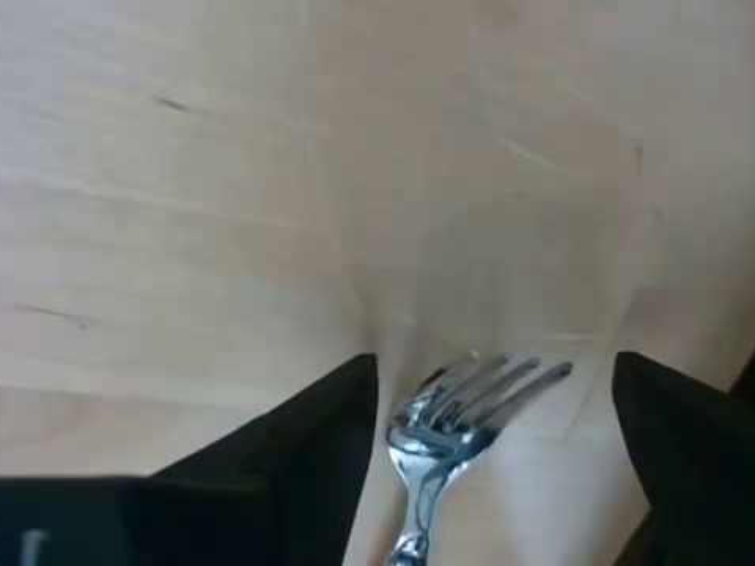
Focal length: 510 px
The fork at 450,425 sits 0.018 meters from the gripper's fingertips.
